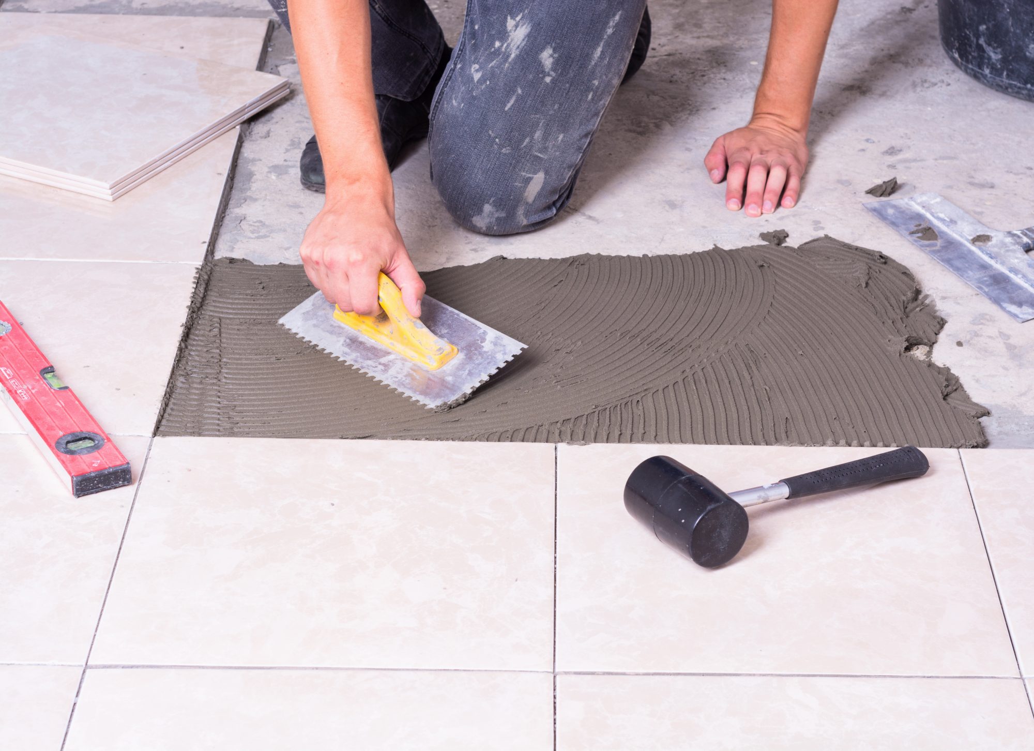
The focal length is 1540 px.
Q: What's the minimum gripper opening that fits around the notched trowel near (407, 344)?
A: 101 mm
